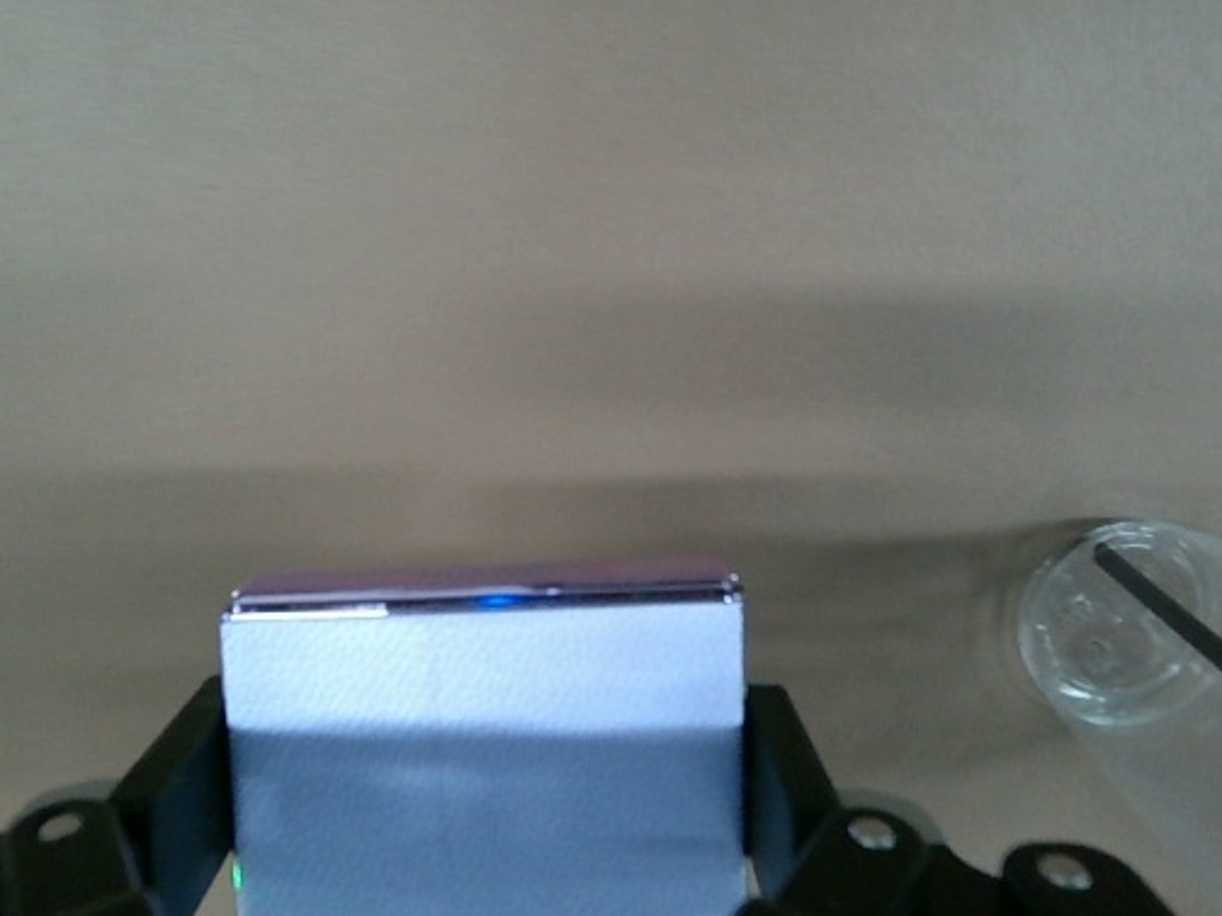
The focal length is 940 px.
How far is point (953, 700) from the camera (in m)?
0.276
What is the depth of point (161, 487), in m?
0.250
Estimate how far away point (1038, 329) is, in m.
0.256
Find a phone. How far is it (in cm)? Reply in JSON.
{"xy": [489, 759], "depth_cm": 13.6}
